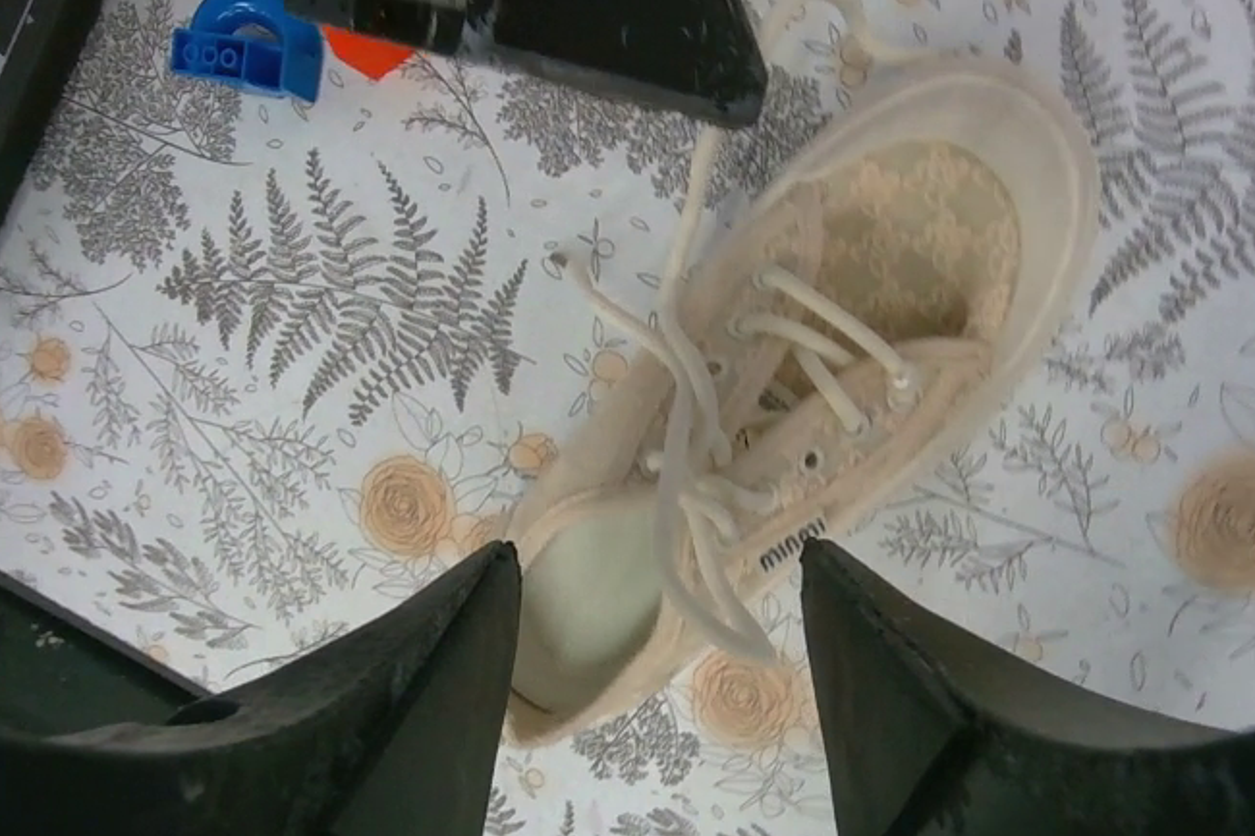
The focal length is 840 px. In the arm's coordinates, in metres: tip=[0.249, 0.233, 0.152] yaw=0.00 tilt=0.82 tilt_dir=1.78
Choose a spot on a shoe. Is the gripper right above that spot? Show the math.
Shoe: pixel (844, 342)
Where the gripper would land: (719, 503)
Offset right in the picture ≈ 0.031 m
Offset up in the picture ≈ 0.042 m
Picture right, in the arm's axes = (cos(yaw), sin(yaw)) = (cos(0.00), sin(0.00)) = (1.000, 0.000)
Picture up, in the arm's axes = (-sin(yaw), cos(yaw)) = (0.000, 1.000)
Move = offset right × picture right + offset up × picture up = 0.031 × (1.000, 0.000) + 0.042 × (0.000, 1.000) = (0.031, 0.042) m
Goal = tip + move = (0.249, 0.233) + (0.031, 0.042) = (0.280, 0.275) m
Distance to move = √(0.031² + 0.042²) = 0.052 m
Lined up (within 0.02 m)? 0.052 ≥ 0.02, so no
